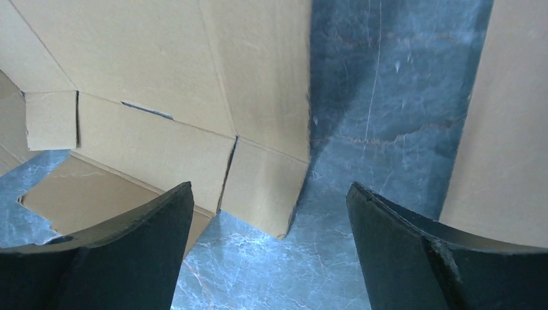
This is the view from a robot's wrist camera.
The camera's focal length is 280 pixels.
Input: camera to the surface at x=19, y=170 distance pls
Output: Around 31.3 centimeters.
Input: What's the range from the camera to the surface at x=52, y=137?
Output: Around 27.1 centimeters.
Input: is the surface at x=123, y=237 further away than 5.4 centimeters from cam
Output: Yes.
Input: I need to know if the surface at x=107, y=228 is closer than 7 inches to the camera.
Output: Yes.
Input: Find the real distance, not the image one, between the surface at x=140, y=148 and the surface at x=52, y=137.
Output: Around 10.7 centimeters.
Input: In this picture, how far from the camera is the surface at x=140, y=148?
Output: Around 24.0 centimeters.
